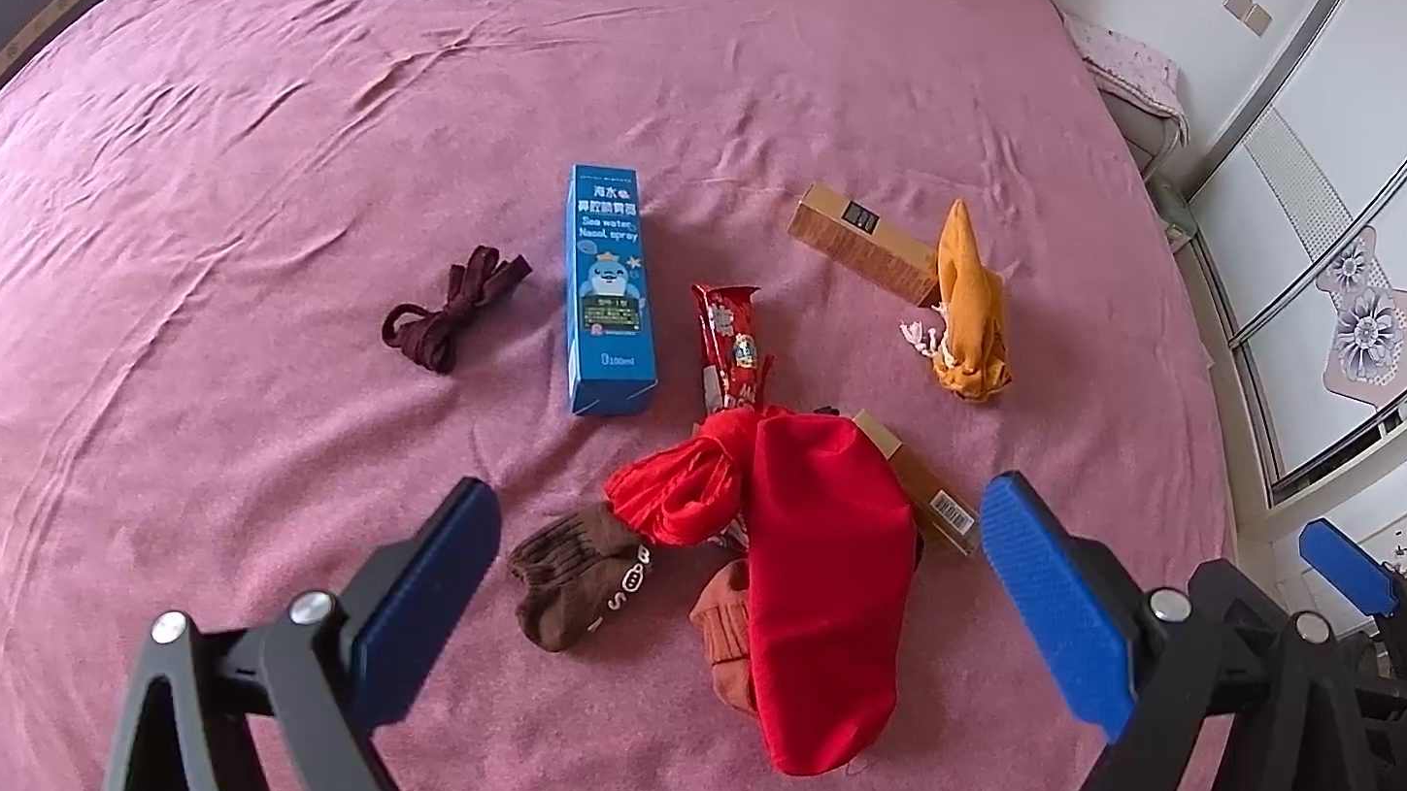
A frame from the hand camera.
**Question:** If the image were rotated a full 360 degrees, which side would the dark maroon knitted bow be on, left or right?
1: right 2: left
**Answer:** 2

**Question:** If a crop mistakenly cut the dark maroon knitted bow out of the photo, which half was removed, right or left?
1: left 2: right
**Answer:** 1

